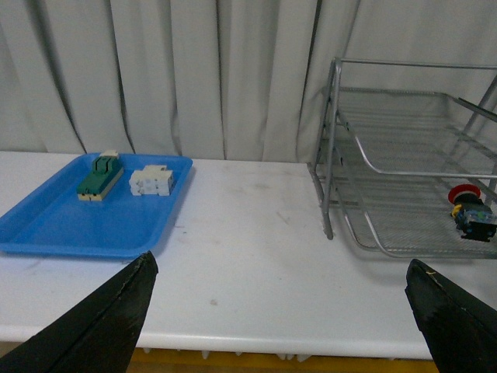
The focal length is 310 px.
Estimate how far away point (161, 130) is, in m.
0.71
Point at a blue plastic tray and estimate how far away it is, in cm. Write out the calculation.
Pixel: (54, 223)
Edges: (20, 202), (172, 208)
Apparent size = sqrt((172 - 20)^2 + (208 - 202)^2) = 152 px
True size ≈ 26.6 cm
Depth = focal length * true size / apparent size = 310 * 26.6 / 152 = 54.2 cm
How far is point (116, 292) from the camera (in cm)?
7.8
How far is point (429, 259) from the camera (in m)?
0.48
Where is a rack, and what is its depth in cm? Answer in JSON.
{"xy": [422, 134], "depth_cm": 68.5}
